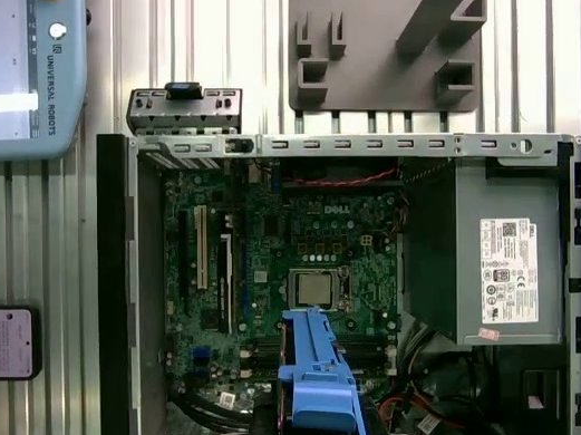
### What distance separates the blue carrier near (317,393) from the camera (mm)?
119

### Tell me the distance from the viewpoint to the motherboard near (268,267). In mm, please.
459

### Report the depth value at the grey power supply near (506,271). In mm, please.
323

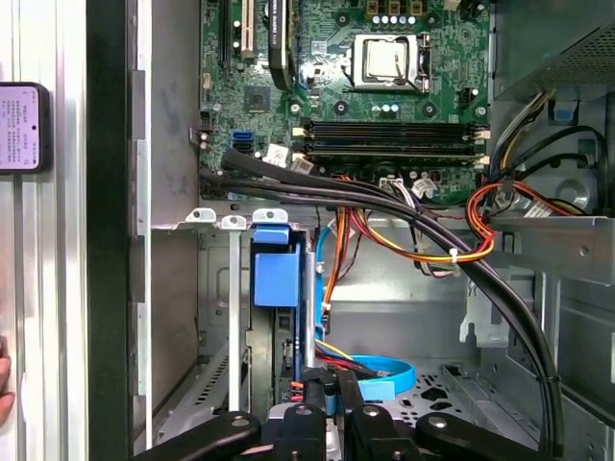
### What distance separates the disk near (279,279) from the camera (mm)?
186

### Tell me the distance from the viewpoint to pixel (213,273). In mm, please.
340

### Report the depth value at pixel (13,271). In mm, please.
347

